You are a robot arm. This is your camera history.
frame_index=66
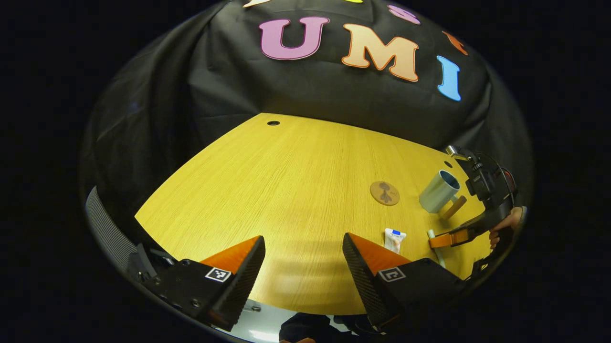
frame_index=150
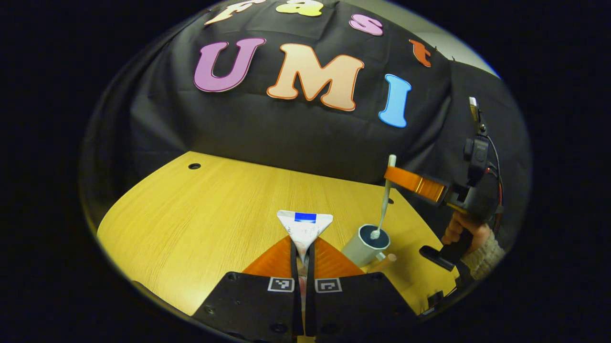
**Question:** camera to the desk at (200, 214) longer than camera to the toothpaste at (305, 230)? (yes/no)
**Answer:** Yes

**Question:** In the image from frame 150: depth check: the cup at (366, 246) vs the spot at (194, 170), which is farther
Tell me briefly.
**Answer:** The spot at (194, 170) is farther.

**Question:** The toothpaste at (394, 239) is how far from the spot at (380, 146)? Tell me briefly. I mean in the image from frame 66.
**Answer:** Estimated: 0.437 m.

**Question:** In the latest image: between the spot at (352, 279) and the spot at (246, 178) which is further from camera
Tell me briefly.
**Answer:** The spot at (246, 178), it's more distant.

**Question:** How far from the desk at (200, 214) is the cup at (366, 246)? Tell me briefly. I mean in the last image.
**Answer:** About 0.380 m, straight-line.

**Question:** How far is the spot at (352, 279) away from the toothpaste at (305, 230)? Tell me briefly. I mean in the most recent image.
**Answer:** Roughly 0.071 m in a straight line.

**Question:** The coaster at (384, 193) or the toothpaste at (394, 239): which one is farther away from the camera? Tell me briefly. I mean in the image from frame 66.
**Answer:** Probably the coaster.

